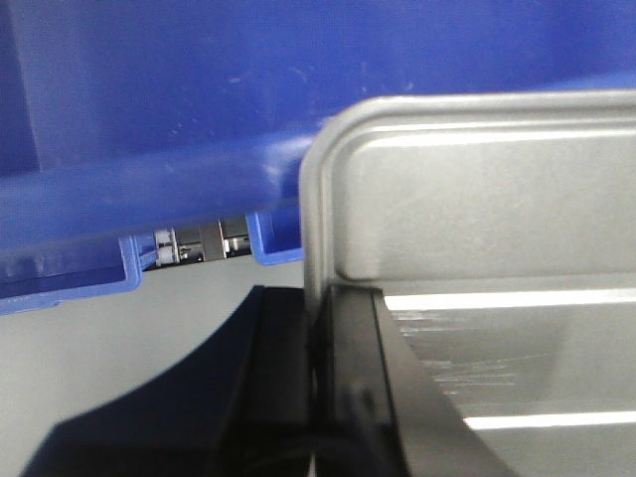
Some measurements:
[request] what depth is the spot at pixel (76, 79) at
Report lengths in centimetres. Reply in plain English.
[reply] Close to 25.4 centimetres.
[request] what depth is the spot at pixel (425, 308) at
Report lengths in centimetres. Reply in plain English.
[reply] Close to 12.9 centimetres.
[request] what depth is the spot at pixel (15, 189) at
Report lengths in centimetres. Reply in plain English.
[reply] Close to 11.3 centimetres.
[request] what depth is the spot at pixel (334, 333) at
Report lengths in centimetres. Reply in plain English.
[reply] Close to 9.0 centimetres.
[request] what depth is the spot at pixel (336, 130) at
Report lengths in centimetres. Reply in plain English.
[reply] Close to 10.8 centimetres.
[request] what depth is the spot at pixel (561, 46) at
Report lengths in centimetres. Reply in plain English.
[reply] Close to 25.2 centimetres.
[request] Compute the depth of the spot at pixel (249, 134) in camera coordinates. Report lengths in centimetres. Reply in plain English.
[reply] Its depth is about 24.3 centimetres.
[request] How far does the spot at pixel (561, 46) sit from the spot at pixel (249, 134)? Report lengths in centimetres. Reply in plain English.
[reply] Somewhere around 16.6 centimetres.
